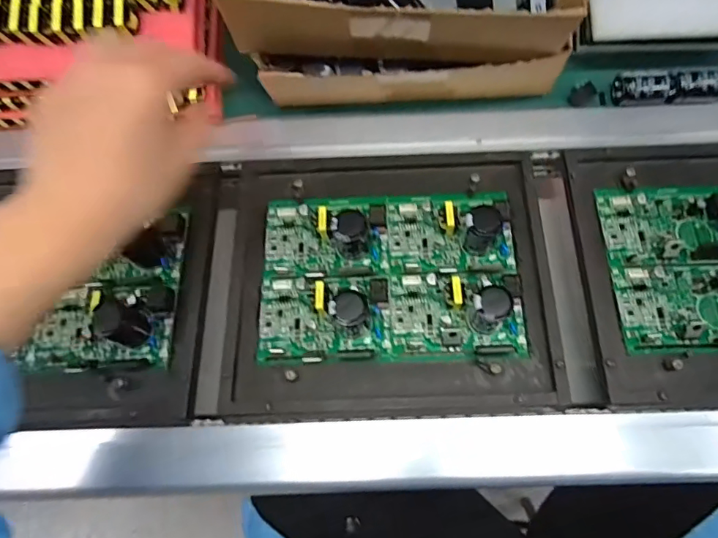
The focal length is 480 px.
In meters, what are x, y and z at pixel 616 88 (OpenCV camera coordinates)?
(0.248, -0.174, 0.443)

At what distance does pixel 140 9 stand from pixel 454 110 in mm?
291

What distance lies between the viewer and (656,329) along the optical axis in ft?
1.225

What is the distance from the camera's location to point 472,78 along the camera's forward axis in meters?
0.427

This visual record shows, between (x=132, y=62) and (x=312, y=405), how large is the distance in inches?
10.10

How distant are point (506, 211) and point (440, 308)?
0.104 metres

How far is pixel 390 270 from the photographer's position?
1.353 ft

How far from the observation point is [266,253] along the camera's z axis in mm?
427

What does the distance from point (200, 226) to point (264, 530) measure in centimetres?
32.6

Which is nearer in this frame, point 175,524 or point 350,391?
point 350,391

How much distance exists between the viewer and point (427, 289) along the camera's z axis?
0.403m

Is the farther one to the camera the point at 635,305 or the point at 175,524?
the point at 175,524

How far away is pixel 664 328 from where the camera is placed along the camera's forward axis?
1.227 ft

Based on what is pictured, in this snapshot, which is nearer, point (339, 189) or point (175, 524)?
point (339, 189)

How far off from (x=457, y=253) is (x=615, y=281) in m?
0.136

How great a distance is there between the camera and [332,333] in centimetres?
39.7

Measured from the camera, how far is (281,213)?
0.441 m

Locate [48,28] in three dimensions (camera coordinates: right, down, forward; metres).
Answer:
(-0.248, -0.193, 0.397)

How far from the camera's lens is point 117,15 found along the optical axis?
39.0cm

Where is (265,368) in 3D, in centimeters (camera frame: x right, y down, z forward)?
(-7.4, 7.9, 38.4)

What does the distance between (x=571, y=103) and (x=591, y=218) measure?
0.412 ft

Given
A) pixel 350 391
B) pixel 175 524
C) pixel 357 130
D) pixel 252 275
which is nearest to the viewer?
pixel 350 391

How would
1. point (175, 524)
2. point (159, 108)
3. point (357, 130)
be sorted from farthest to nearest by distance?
point (175, 524)
point (357, 130)
point (159, 108)
